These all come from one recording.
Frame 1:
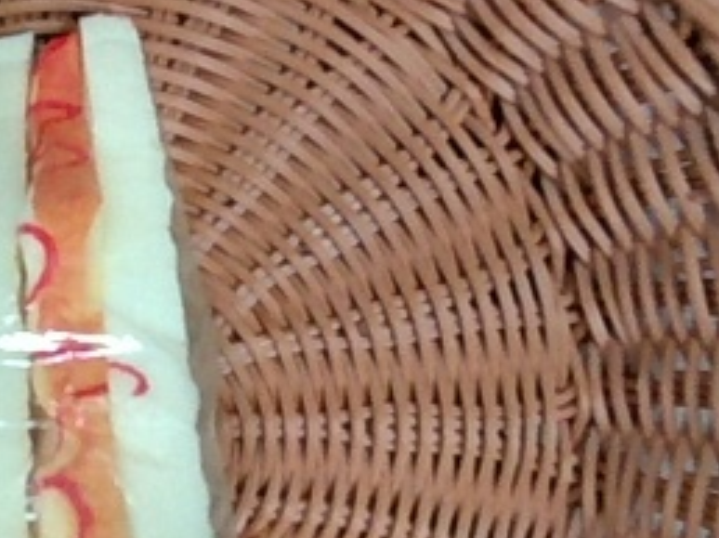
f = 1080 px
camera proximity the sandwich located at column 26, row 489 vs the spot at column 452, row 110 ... the sandwich located at column 26, row 489
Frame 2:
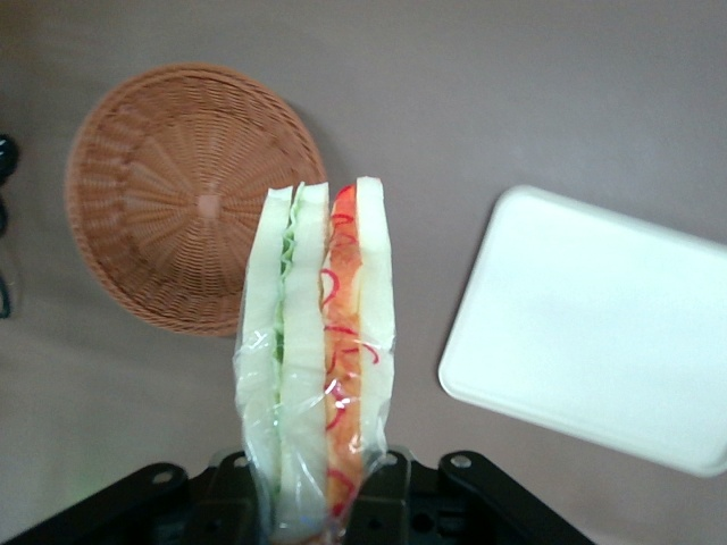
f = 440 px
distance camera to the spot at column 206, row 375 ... 0.57 m
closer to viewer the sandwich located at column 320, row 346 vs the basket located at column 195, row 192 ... the sandwich
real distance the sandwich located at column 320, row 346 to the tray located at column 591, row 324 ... 0.50 m
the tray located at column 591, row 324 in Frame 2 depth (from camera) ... 0.53 m
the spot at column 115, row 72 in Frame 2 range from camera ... 0.51 m
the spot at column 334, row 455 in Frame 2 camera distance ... 0.11 m
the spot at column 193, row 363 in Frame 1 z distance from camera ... 0.17 m
